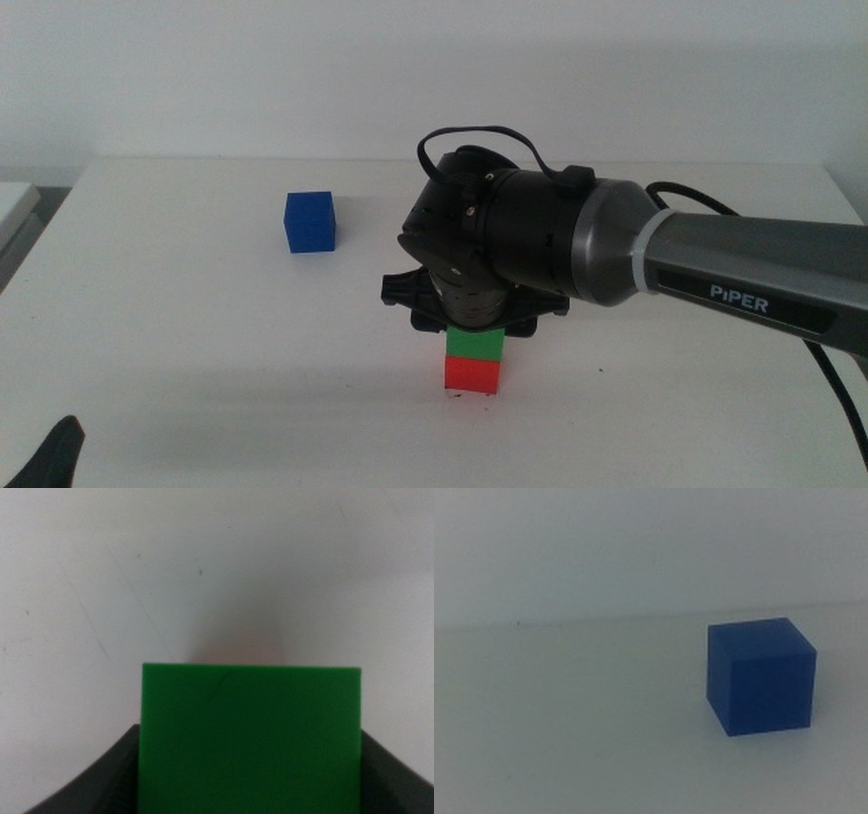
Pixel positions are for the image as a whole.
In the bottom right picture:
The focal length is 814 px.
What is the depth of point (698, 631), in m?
0.605
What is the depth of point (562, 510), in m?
0.586
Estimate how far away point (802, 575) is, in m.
0.622
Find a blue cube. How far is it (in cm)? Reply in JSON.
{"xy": [757, 674], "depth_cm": 45.6}
